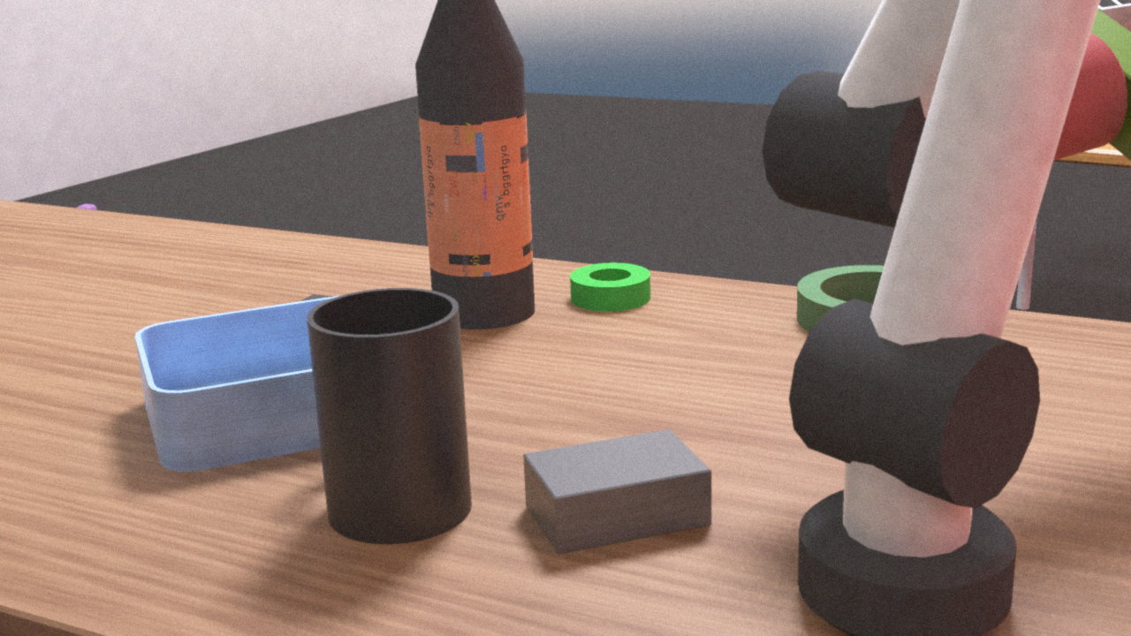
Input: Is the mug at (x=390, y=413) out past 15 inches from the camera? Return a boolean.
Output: True
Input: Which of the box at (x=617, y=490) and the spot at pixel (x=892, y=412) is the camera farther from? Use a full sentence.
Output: Ranking the box at (x=617, y=490) and the spot at pixel (x=892, y=412) by depth, the farther comes out as the box at (x=617, y=490).
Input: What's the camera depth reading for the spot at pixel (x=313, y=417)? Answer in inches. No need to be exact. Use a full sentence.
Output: The spot at pixel (x=313, y=417) is at a depth of 30 inches.
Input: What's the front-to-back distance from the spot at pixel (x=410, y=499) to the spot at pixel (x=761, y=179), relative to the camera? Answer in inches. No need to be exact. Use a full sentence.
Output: From the camera, the spot at pixel (x=761, y=179) is more distant than the spot at pixel (x=410, y=499) by 142 inches.
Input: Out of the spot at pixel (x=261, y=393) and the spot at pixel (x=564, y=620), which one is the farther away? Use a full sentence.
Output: Given the spot at pixel (x=261, y=393) and the spot at pixel (x=564, y=620), the farther one from the lens is the spot at pixel (x=261, y=393).
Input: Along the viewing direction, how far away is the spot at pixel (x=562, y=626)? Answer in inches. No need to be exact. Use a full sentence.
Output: From the viewpoint of this photo, the spot at pixel (x=562, y=626) is 23 inches away.
